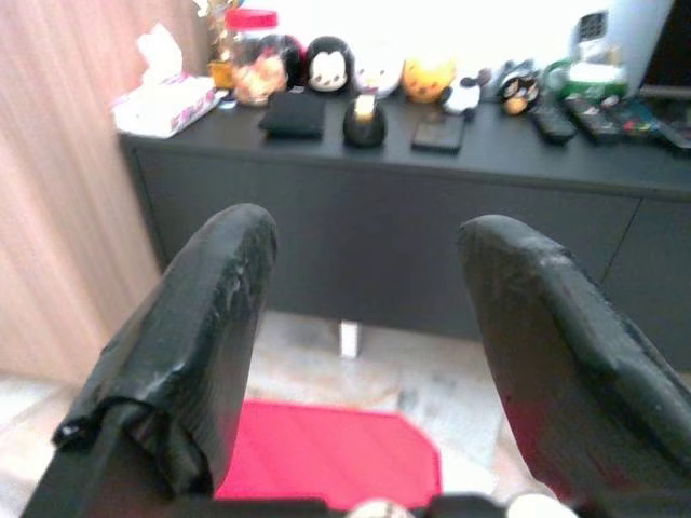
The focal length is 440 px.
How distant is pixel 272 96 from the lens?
79.4cm

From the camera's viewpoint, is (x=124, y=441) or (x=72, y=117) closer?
(x=124, y=441)

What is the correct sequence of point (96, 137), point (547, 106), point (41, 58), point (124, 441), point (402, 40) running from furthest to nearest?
point (402, 40) → point (547, 106) → point (96, 137) → point (41, 58) → point (124, 441)

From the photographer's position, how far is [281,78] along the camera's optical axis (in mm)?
837

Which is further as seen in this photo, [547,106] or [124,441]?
[547,106]

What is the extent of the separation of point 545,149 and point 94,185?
2.301 ft

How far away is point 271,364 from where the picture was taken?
3.416ft

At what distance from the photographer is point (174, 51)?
2.390 feet

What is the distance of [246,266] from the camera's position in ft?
0.239

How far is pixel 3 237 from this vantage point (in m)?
0.626

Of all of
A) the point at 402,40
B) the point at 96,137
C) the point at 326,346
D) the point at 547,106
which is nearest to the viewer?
the point at 96,137

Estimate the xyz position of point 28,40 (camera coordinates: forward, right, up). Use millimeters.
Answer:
(538, -390, 266)

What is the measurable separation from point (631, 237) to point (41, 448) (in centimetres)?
110.6

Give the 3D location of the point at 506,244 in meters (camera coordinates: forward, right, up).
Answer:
(0.079, 0.030, 0.002)

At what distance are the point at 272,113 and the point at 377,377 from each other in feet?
2.052

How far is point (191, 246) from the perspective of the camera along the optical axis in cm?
7.5

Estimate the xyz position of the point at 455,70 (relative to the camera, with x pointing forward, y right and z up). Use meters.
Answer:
(0.851, 0.218, 0.363)

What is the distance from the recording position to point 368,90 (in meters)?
0.862

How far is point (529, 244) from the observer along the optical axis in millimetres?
75

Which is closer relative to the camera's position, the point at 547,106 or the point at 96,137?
the point at 96,137

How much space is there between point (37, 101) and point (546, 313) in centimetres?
68.4

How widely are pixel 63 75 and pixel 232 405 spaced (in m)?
0.688

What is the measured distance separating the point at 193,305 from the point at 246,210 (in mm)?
31
